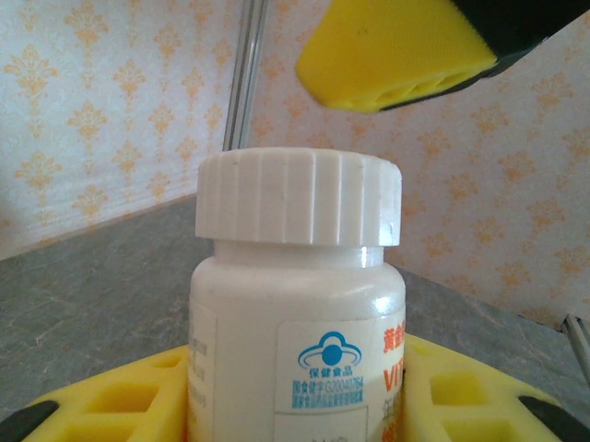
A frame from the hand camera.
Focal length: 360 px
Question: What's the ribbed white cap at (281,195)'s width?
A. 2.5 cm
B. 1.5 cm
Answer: B.

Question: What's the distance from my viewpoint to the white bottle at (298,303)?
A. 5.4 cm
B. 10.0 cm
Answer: A.

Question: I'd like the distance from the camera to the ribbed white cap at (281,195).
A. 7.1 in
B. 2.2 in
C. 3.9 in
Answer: B.

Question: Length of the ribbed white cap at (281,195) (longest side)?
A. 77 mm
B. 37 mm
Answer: B.

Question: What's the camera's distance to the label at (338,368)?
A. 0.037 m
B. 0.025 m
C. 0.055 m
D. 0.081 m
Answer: C.

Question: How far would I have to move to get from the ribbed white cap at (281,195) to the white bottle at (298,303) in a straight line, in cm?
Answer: 1.6 cm

